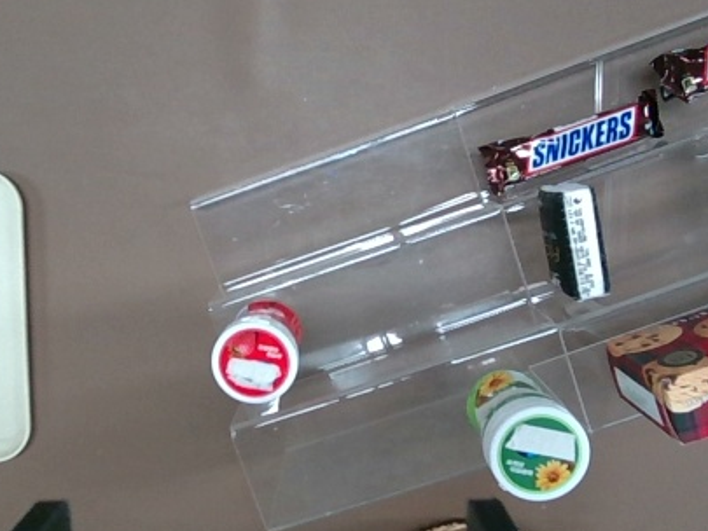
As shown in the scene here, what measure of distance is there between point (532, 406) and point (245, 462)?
0.814 ft

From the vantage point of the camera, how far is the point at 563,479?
1.156 ft

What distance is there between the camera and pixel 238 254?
57.5 cm

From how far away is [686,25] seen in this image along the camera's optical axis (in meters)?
0.551

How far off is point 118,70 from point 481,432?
405 millimetres

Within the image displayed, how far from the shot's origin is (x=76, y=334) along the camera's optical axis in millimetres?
588

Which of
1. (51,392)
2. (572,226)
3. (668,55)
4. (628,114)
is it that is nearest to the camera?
(572,226)

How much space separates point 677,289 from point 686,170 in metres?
0.095

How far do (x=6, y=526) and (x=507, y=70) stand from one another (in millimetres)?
589

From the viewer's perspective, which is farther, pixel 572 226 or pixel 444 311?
pixel 444 311

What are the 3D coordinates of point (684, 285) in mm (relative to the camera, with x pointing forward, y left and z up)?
(559, -258, -16)

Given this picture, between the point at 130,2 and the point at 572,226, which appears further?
the point at 130,2

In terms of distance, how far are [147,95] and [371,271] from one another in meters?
0.234

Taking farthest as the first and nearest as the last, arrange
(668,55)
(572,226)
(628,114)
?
(668,55)
(628,114)
(572,226)

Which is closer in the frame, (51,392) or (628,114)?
(628,114)

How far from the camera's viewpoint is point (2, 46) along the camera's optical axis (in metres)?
0.561

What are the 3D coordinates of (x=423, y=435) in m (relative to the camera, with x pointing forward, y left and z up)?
(0.514, -0.051, -0.126)

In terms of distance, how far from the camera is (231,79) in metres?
0.560

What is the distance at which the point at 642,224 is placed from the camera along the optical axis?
57.3cm

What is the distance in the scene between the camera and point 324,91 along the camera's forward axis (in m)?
0.559

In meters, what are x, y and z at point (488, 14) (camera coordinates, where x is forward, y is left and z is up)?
(0.552, -0.105, 0.197)

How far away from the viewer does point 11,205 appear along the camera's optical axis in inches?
22.63

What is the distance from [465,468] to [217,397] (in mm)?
225
